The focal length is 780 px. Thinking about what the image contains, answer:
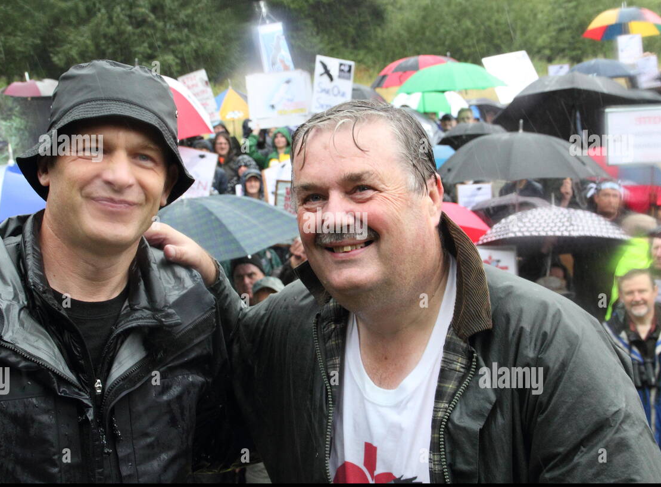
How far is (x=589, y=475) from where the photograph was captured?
1.94 metres

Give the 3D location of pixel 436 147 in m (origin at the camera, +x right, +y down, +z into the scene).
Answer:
(1.48, -1.34, 10.96)

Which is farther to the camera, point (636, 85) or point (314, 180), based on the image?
point (636, 85)

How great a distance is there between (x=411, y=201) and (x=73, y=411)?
3.72ft

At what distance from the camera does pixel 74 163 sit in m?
2.30

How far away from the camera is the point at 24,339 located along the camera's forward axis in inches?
85.8

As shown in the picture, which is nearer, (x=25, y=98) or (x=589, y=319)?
(x=589, y=319)

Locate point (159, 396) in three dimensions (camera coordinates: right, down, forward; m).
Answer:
(-0.53, 0.47, 2.42)

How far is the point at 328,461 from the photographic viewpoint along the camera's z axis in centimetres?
228

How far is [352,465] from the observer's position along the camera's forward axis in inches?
89.3

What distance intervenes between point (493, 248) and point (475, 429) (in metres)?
3.50

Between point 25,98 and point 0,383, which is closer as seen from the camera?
point 0,383

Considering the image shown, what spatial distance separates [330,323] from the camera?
8.21ft

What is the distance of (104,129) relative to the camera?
2.33 meters

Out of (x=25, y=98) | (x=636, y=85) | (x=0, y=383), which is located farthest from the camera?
(x=636, y=85)

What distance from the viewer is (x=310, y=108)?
31.6ft

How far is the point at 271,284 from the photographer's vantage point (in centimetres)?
550

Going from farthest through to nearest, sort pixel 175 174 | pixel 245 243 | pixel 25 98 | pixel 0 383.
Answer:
pixel 25 98 > pixel 245 243 > pixel 175 174 > pixel 0 383

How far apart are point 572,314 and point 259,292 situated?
11.9 ft

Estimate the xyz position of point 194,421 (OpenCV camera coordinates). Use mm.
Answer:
(-445, 583, 2563)

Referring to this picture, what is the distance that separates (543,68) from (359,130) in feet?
99.7

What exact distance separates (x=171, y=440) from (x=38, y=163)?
96 centimetres

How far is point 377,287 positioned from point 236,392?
31.6 inches
